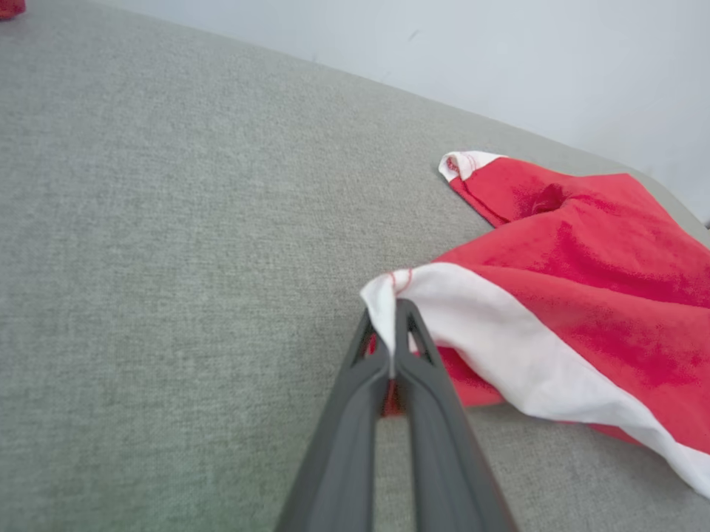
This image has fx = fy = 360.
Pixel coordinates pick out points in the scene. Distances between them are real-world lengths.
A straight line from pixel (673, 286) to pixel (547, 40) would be 0.493 m long.
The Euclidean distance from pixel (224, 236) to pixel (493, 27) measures 0.525 m.
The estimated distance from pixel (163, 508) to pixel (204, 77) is 0.211 m.
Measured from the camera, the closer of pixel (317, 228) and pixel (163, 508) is pixel (163, 508).
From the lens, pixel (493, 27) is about 0.479 m away.
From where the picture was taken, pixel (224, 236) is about 0.140 m away.
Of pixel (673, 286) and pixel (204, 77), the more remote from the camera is pixel (204, 77).
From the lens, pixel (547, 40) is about 0.505 m away.
